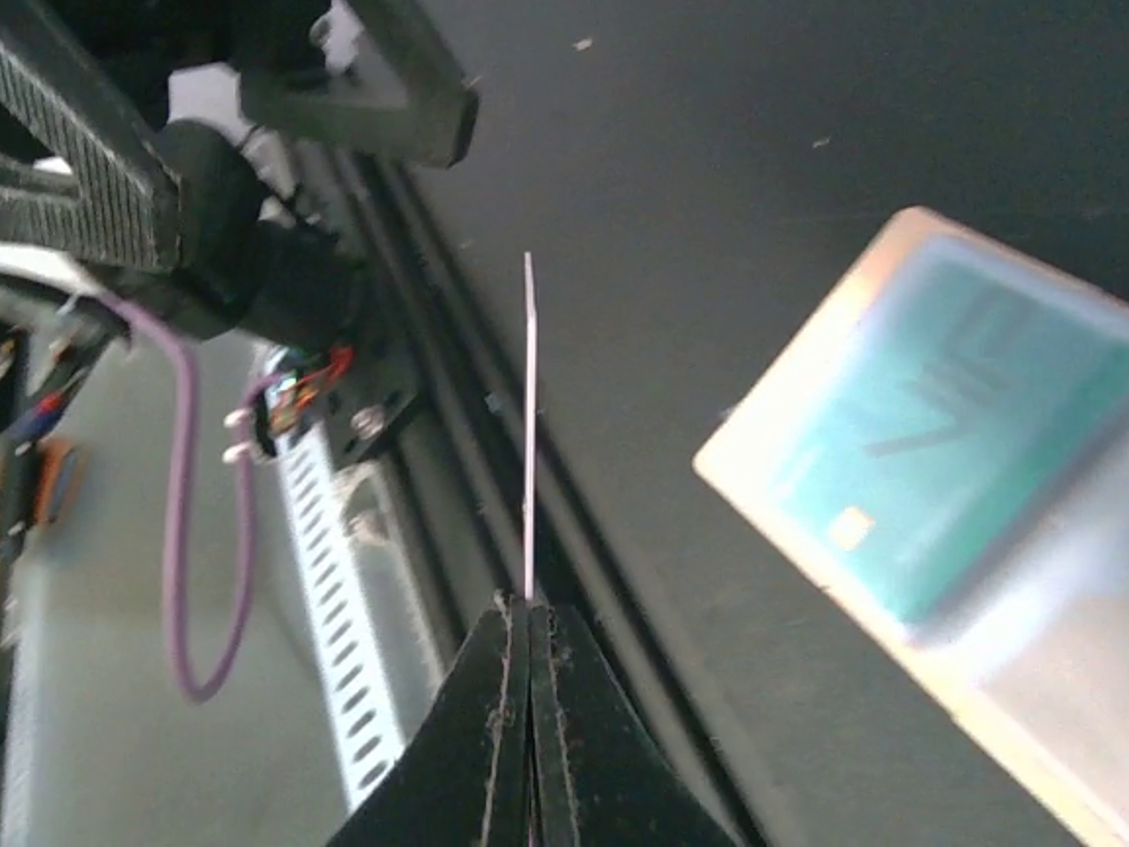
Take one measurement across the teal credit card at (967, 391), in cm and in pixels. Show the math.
Actual size ≈ 9.2 cm
Endpoints: (829, 552), (1061, 283)
Size in pixels = sqrt((1061 - 829)^2 + (552 - 283)^2) = 355 px
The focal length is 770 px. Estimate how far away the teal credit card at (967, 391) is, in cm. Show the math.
Depth = focal length * actual size / size in pixels = 770 * 9.2 / 355 = 20.0 cm
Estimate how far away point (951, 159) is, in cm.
23.3
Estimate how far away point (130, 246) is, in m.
0.109
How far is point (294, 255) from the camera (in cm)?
39.0
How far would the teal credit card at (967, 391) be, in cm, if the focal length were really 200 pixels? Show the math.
Depth = focal length * actual size / size in pixels = 200 * 9.2 / 355 = 5.2 cm
